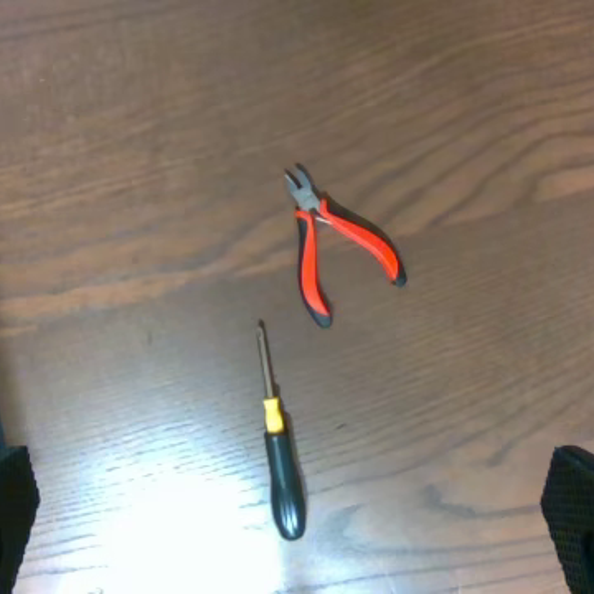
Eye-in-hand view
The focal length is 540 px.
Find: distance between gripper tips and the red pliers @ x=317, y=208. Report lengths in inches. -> 11.3 in.
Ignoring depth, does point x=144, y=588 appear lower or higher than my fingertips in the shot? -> Lower.
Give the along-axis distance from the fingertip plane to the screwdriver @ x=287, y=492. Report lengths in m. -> 0.208 m.
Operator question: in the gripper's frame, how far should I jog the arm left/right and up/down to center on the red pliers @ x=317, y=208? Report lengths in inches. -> Right: 0.8 in, down: 1.1 in.
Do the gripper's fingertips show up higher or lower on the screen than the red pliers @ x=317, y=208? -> Lower.
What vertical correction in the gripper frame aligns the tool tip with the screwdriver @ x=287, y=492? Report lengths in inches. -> Down: 8.1 in.
